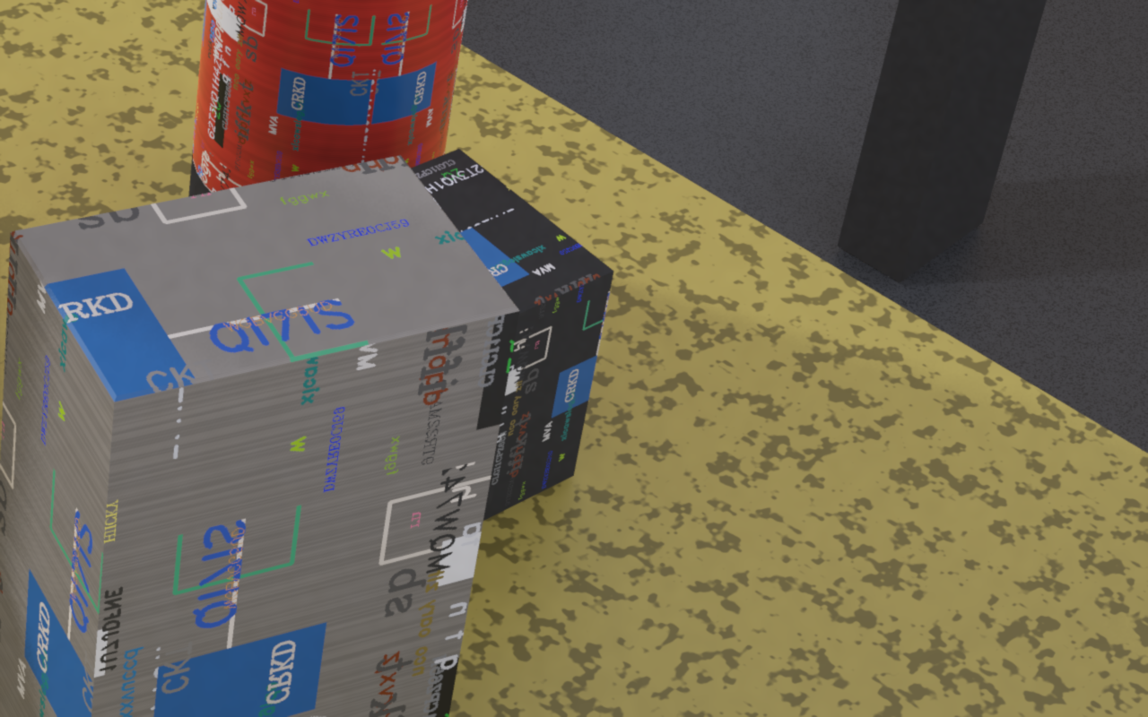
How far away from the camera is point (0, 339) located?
0.951 m

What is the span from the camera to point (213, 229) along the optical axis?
28.29 inches

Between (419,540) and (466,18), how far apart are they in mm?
2074

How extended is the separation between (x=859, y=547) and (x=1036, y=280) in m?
1.711

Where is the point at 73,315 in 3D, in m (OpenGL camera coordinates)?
(-0.108, 0.009, -0.689)

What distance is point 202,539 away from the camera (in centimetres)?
71.0

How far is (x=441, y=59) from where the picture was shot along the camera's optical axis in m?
0.928

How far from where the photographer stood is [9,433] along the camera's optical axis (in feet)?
2.429

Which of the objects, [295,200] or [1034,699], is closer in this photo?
[295,200]

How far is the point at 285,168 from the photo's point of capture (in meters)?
0.932

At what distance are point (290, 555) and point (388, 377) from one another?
0.052 meters

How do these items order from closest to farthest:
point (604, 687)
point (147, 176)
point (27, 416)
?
point (27, 416)
point (604, 687)
point (147, 176)

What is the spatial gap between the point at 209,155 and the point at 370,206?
22.5 cm

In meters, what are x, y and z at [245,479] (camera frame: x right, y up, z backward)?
(-0.072, -0.027, -0.705)

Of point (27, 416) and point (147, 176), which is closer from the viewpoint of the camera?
point (27, 416)

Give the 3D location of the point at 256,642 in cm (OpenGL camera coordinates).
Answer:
(-7.4, -6.6, -74.2)

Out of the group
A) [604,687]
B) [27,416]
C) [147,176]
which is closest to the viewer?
[27,416]

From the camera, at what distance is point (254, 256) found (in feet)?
2.340

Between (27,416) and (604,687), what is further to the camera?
(604,687)

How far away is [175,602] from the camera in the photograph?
0.719 m

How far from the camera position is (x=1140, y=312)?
2605mm

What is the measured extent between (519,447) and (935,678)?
13.4 centimetres

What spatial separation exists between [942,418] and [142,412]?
37.3cm
